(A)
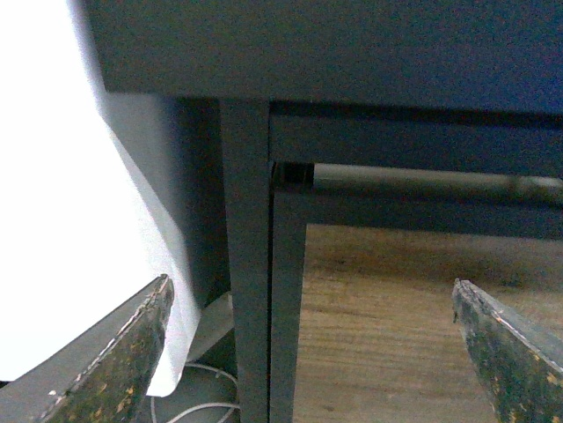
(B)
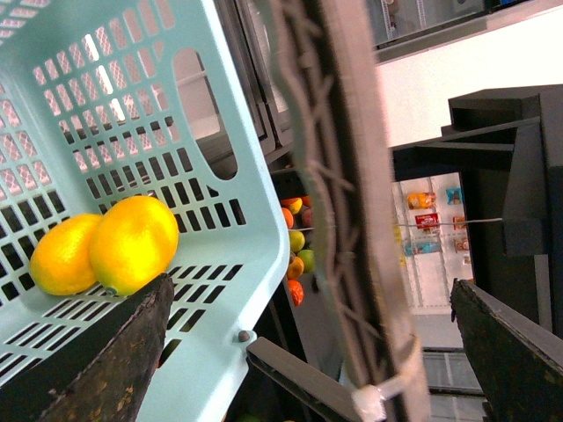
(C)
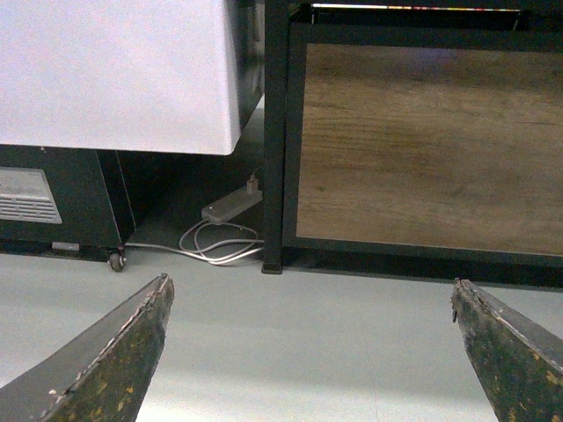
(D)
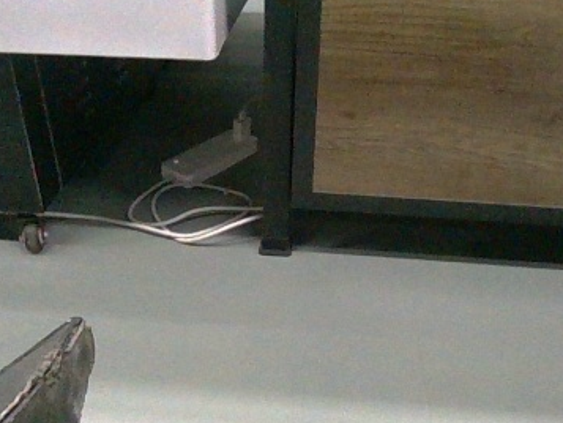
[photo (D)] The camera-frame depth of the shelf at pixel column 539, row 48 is 32.0 in.
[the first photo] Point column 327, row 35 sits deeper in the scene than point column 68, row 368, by 3.3 in.
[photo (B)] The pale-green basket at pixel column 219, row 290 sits 10.4 in from the camera.
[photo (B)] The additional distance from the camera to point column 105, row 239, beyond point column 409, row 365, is 7.0 in.
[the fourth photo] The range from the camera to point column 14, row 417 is 3.0 in.
